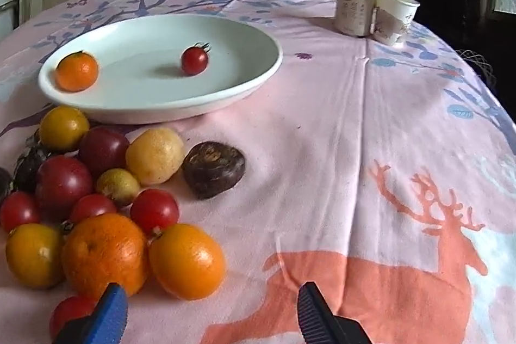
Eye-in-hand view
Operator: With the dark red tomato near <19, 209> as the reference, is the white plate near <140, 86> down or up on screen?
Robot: up
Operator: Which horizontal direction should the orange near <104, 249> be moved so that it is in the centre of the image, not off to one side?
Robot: right
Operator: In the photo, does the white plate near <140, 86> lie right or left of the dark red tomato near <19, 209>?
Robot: right
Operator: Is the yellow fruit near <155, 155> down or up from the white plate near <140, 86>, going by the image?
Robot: down
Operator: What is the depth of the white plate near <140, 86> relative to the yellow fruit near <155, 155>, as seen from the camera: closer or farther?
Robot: farther
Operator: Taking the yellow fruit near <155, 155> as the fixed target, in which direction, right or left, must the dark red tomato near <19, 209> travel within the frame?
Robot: right
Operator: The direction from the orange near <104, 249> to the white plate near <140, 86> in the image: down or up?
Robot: up
